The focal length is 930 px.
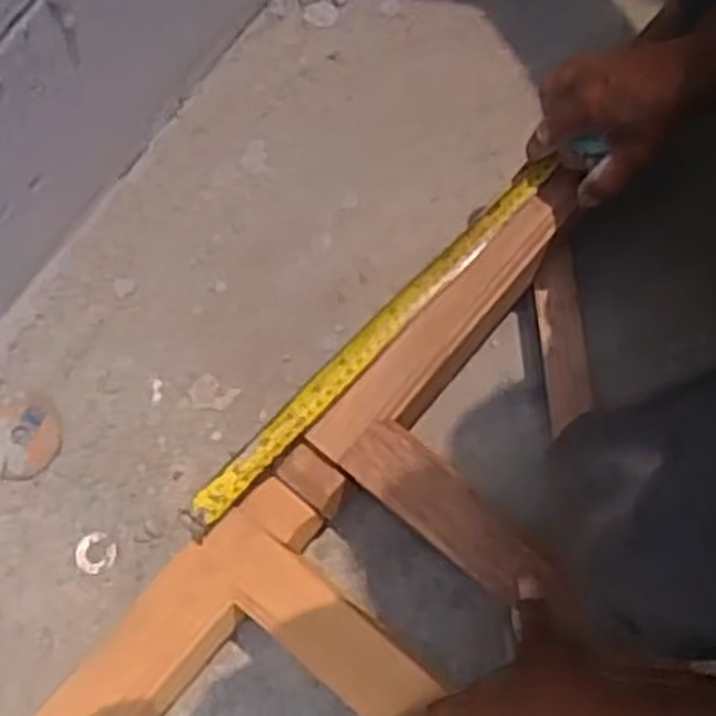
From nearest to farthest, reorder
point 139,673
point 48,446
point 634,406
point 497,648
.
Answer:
point 634,406, point 139,673, point 497,648, point 48,446

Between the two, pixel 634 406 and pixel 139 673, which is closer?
pixel 634 406

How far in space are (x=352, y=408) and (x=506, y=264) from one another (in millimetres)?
154

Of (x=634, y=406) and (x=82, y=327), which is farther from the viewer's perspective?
(x=82, y=327)

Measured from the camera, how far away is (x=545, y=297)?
0.731 m

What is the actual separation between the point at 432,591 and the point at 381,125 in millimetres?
402

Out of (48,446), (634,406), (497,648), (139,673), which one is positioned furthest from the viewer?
(48,446)

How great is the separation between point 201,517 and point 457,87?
449 millimetres

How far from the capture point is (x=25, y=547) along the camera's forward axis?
0.754m

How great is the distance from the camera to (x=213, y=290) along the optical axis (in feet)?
2.632

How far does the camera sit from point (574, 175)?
0.672 meters

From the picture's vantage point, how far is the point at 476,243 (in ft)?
2.173

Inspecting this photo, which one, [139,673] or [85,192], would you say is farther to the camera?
[85,192]

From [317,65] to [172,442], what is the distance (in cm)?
35.8

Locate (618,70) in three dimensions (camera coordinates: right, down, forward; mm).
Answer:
(169, -187, 595)

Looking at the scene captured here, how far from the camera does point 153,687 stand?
2.024 feet

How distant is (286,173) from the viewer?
81.9 cm

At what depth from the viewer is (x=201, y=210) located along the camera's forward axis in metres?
0.822

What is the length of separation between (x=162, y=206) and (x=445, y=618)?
0.423 m

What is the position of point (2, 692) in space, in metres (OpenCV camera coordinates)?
(-0.266, 0.252, 0.726)

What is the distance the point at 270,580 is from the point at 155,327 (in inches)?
10.70

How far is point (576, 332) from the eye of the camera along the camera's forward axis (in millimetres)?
717

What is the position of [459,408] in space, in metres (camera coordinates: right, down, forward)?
(0.082, 0.041, 0.745)
